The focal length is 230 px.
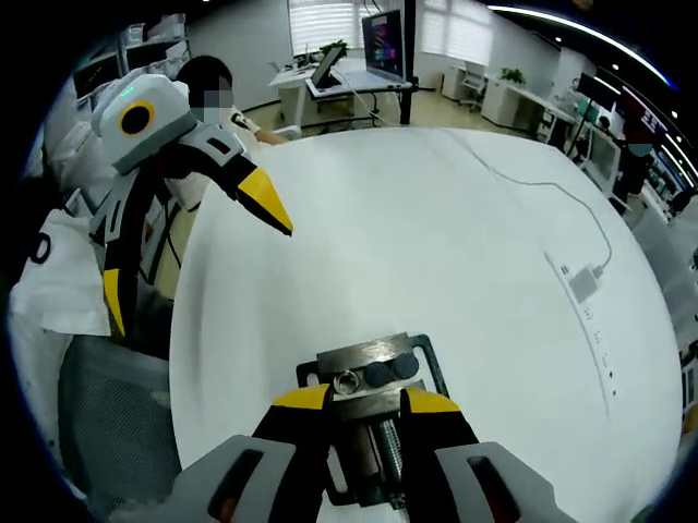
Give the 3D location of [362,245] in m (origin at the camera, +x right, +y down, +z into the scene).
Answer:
(0.005, -0.038, 0.292)

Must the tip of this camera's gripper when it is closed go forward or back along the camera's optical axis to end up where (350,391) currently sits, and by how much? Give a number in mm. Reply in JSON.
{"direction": "forward", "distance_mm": 34}

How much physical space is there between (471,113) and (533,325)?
3.73m

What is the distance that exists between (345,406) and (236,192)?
17.1 centimetres

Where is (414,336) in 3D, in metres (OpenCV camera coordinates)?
(0.056, 0.061, 0.221)

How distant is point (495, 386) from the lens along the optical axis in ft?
0.63

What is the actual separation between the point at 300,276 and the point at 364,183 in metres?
0.20

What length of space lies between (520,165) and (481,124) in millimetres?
2863

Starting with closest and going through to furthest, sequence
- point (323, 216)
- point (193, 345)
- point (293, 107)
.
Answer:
point (193, 345)
point (323, 216)
point (293, 107)

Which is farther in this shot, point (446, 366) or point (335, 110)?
point (335, 110)

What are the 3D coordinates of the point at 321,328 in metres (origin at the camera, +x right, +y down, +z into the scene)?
(-0.039, 0.055, 0.235)

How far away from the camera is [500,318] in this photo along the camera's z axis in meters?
0.23

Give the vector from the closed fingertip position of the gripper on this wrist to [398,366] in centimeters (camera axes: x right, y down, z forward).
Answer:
(2.5, 0.4, 3.1)

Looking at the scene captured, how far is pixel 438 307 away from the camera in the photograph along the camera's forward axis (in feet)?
0.80

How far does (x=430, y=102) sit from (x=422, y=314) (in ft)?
12.44

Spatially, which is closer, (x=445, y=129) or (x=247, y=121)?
(x=445, y=129)

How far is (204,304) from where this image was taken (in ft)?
0.82

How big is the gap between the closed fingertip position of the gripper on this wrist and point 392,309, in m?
0.13

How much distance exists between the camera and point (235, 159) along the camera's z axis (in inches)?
5.01

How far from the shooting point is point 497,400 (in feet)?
0.60

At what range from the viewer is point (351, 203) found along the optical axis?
335 mm

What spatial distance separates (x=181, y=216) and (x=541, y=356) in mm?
2189

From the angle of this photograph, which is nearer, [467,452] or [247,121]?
[467,452]

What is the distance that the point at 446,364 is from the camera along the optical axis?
0.21 meters

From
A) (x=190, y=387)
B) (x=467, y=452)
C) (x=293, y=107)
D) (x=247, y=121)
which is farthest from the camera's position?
(x=293, y=107)

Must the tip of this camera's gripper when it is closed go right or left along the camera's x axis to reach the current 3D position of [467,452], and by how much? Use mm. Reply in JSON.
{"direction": "right", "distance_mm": 31}

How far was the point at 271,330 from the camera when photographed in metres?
0.23
